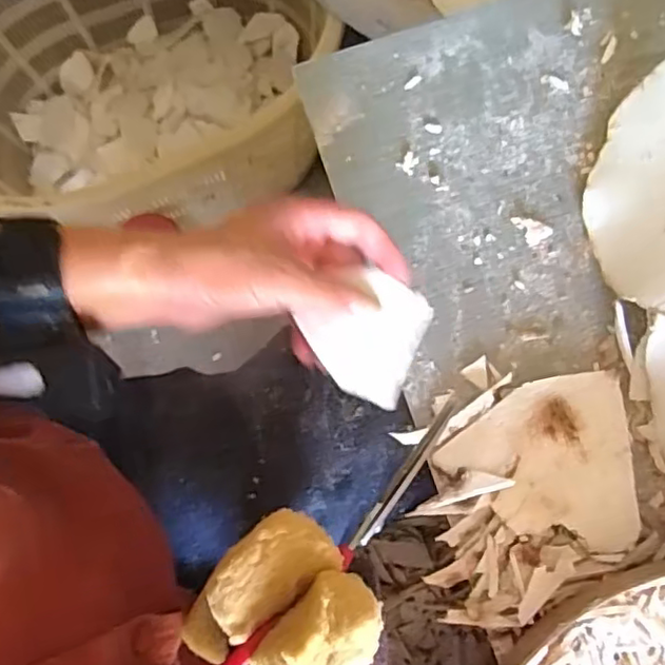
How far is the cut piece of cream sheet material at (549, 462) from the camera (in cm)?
40.4
